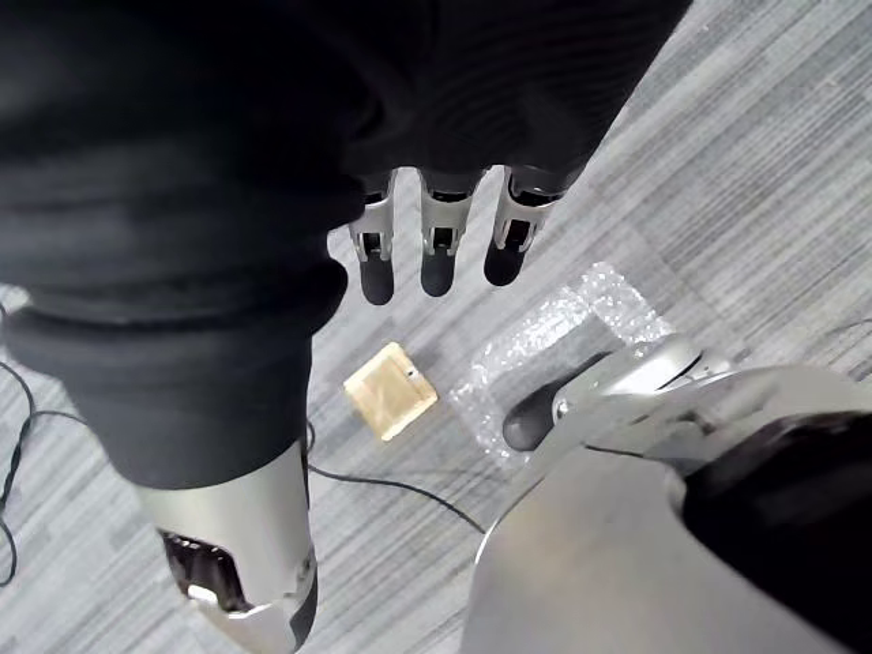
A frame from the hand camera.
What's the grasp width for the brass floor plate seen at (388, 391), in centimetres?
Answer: 10.9cm.
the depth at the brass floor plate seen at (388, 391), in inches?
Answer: 24.2in.
